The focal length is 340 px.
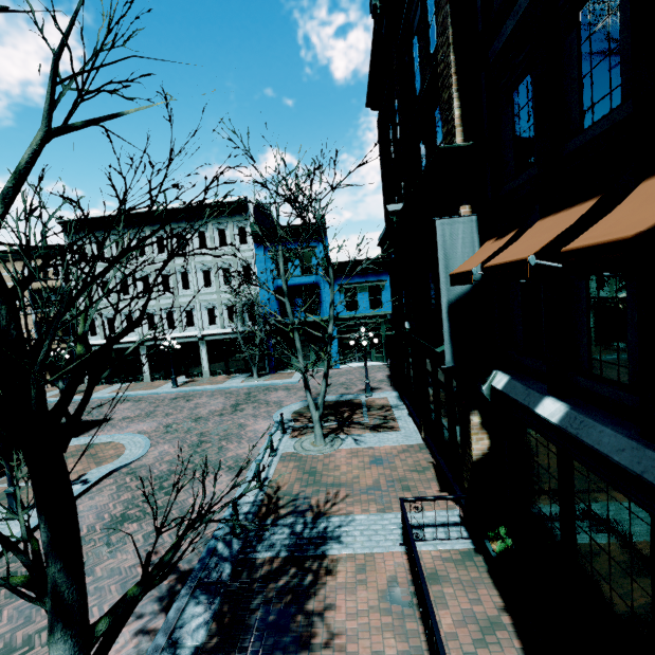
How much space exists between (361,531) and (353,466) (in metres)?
3.10

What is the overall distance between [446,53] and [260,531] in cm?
1120

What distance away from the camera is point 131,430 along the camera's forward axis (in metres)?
16.7

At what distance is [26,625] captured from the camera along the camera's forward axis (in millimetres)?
6408

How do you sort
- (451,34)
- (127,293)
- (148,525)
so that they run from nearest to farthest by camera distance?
1. (451,34)
2. (148,525)
3. (127,293)

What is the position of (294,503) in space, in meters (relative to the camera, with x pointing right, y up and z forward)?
(-0.91, -4.79, 9.27)

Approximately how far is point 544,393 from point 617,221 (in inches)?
124

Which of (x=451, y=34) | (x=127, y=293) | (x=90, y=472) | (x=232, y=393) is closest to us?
(x=451, y=34)

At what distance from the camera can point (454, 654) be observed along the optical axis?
5134mm

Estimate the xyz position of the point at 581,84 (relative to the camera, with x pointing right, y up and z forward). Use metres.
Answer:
(3.04, 2.92, 4.05)

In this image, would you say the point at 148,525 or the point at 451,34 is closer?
the point at 451,34

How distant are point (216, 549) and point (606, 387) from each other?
26.8ft

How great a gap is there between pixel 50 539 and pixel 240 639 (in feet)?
14.7

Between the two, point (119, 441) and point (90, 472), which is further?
point (119, 441)

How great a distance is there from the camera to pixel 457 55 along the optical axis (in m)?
6.41

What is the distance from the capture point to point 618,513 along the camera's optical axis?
162 inches

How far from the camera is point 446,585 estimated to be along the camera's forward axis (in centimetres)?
632

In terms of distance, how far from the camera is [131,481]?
37.9ft

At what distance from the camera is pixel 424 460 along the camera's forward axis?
10.9 metres

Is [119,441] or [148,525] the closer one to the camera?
[148,525]

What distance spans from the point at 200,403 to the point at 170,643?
609 inches

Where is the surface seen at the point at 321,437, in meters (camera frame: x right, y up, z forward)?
(-0.26, -4.13, 12.73)

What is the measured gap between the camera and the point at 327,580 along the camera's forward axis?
667 cm
